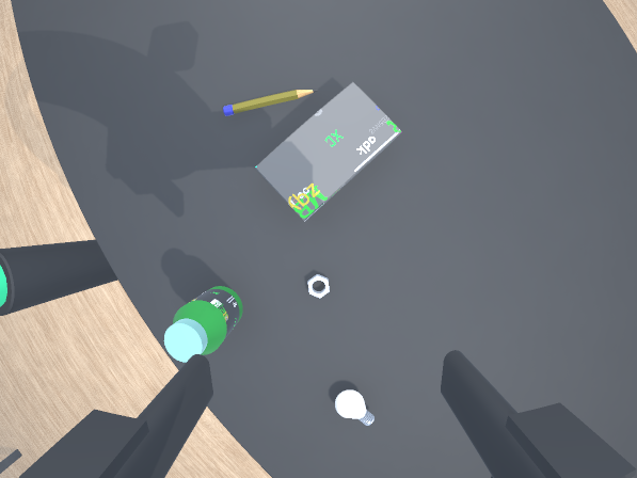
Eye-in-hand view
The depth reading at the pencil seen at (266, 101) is 31 centimeters.
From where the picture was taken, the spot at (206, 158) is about 32 centimeters away.
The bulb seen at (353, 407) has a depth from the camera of 31 centimeters.
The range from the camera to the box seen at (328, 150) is 28 centimeters.
